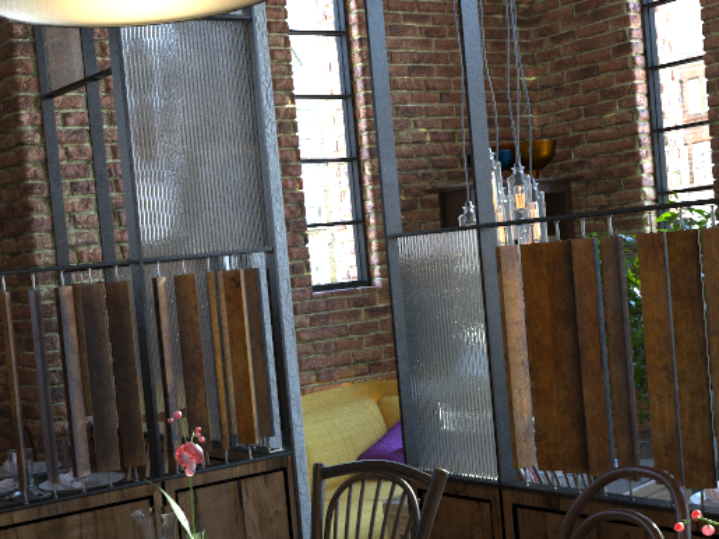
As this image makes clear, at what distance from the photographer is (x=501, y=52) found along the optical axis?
665cm

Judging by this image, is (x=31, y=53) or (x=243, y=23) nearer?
(x=243, y=23)

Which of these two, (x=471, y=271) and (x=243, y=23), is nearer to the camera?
(x=471, y=271)

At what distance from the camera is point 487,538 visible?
2.88 meters

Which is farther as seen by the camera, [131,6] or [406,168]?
[406,168]

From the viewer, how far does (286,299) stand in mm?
3881

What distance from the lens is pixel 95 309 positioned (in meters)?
3.20

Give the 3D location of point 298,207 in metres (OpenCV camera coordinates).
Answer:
(-0.29, -0.29, 5.78)

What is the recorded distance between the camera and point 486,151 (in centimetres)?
284

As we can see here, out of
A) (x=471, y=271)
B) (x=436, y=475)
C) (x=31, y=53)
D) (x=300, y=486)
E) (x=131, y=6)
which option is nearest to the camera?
(x=131, y=6)

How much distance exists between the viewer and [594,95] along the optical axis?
6426 millimetres

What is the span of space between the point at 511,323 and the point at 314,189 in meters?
3.32

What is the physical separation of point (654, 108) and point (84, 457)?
4023 millimetres

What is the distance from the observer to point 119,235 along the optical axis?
4.80 m

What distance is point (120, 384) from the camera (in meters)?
3.25

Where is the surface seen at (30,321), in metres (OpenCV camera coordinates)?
(-1.26, 0.20, 4.64)

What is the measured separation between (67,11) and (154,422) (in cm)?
134

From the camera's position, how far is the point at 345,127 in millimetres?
6136

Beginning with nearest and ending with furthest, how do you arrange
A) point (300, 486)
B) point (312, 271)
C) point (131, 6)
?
point (131, 6), point (300, 486), point (312, 271)

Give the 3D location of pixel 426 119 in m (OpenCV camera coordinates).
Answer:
(0.33, -0.76, 6.29)

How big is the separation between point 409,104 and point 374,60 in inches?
126

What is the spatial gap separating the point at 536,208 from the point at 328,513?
1.92 meters

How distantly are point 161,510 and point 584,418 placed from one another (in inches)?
36.1
